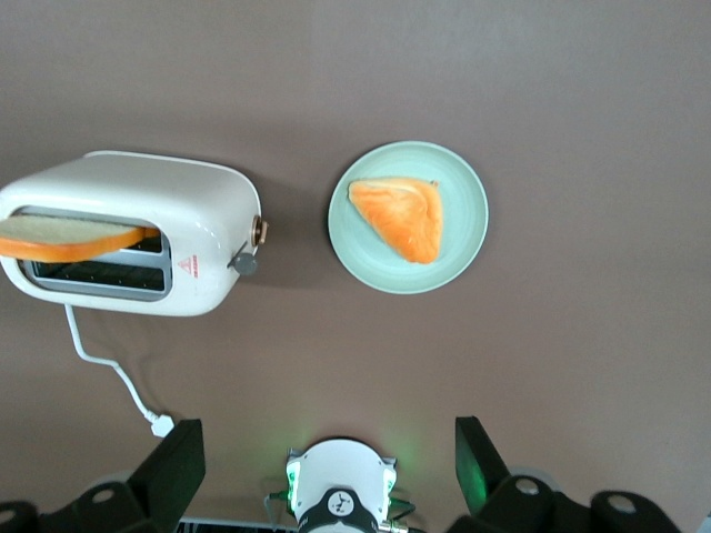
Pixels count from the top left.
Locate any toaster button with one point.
(246,263)
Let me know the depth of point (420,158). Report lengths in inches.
20.4 inches
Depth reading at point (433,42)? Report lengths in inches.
18.6 inches
